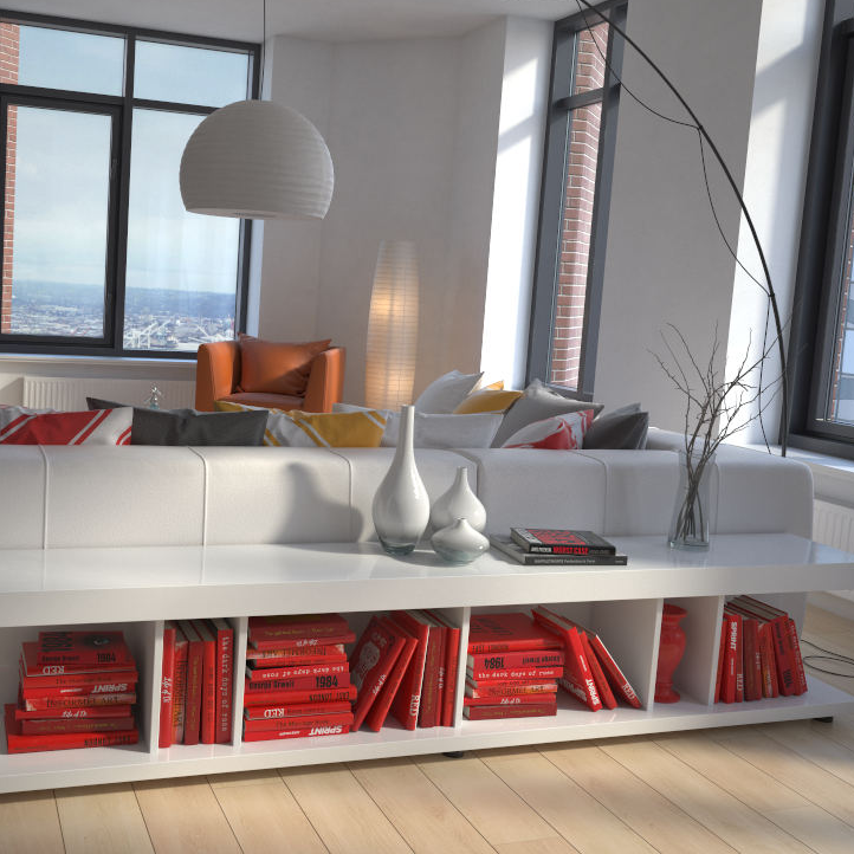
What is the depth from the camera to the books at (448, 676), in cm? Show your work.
Opposite edges: (434, 610), (449, 726)
Physical size across the line of sight: about 31.1 cm
Size in the image = sqrt((449 - 434)^2 + (726 - 610)^2) = 117 px
Focal length: about 1050 px
Distance from the camera = focal length * physical size / size in the image = 1050 * 31.1 / 117 = 279.1 cm
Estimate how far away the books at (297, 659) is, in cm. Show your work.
Opposite edges: (247, 664), (347, 657)
Physical size across the line of sight: about 25.8 cm
Size in the image = sqrt((347 - 247)^2 + (664 - 657)^2) = 100 px
Distance from the camera = focal length * physical size / size in the image = 1050 * 25.8 / 100 = 270.9 cm
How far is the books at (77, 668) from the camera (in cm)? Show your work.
Opposite edges: (21, 660), (134, 660)
Physical size across the line of sight: about 27.8 cm
Size in the image = 134 - 21 = 113 px
Distance from the camera = focal length * physical size / size in the image = 1050 * 27.8 / 113 = 258.3 cm
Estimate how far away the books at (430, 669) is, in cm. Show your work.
Opposite edges: (427, 616), (430, 727)
Physical size across the line of sight: about 29.7 cm
Size in the image = sqrt((430 - 427)^2 + (727 - 616)^2) = 111 px
Distance from the camera = focal length * physical size / size in the image = 1050 * 29.7 / 111 = 280.9 cm
